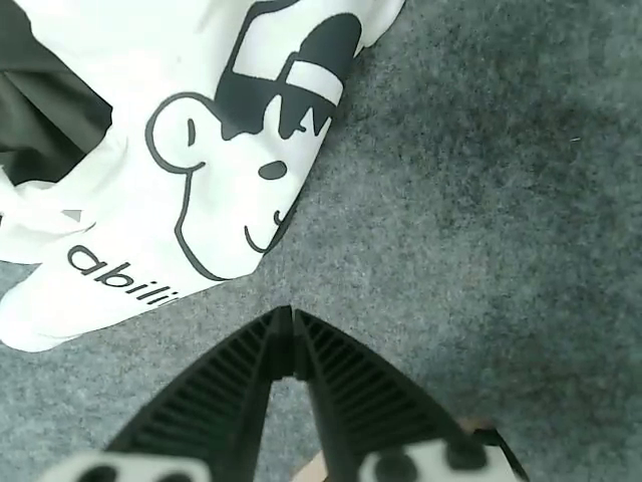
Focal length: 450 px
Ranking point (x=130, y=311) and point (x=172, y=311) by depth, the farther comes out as point (x=172, y=311).
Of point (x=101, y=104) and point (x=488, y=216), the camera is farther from point (x=488, y=216).
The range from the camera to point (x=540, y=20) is 20 centimeters.
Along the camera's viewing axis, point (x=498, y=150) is 21 centimeters out.
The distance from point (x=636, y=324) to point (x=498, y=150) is 11 centimeters.
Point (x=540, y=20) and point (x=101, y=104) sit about 19 centimeters from each other.
